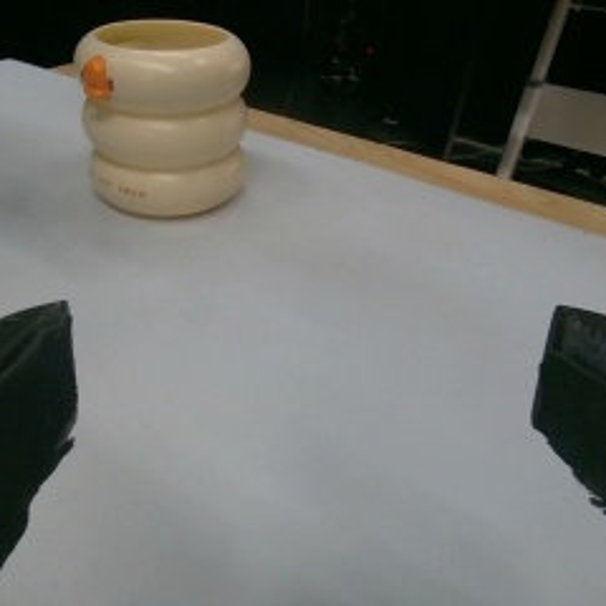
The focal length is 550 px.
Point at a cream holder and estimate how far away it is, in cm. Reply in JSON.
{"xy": [165, 69], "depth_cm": 28.9}
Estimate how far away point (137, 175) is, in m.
0.325
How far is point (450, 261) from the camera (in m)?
0.321
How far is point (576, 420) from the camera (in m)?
0.081
